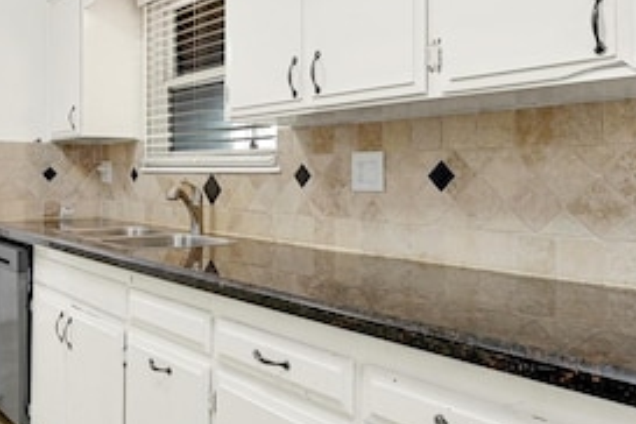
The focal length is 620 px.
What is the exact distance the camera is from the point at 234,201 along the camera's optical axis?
97.7 inches

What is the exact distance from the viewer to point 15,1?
121 inches

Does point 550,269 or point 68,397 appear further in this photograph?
point 68,397

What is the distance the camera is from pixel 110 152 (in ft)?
10.9

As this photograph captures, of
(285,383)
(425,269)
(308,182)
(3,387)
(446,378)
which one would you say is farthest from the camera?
(3,387)

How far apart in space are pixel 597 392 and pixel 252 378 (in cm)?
76

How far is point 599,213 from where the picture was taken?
152 cm

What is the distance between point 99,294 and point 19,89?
5.58ft

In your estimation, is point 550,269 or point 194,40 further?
point 194,40

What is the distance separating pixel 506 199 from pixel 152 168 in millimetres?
1841

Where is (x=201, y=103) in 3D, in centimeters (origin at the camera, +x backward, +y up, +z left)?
(-274, 49, 54)

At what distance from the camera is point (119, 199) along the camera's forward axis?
324 centimetres

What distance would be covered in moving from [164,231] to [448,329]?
198 centimetres

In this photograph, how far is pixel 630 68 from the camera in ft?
3.91

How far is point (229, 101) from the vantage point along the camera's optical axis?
6.56 feet

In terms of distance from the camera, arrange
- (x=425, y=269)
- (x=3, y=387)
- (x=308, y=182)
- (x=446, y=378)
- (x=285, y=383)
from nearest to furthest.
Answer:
(x=446, y=378) < (x=285, y=383) < (x=425, y=269) < (x=308, y=182) < (x=3, y=387)

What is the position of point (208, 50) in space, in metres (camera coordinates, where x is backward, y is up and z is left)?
(-2.68, 0.72, 0.50)

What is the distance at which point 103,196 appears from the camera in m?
3.39

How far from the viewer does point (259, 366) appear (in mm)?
1418

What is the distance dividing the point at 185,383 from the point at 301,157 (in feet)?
2.96

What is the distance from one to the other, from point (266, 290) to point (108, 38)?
82.0 inches

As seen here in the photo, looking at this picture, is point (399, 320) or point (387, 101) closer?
point (399, 320)

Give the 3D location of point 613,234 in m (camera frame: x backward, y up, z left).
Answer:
(-1.50, -0.04, -0.63)
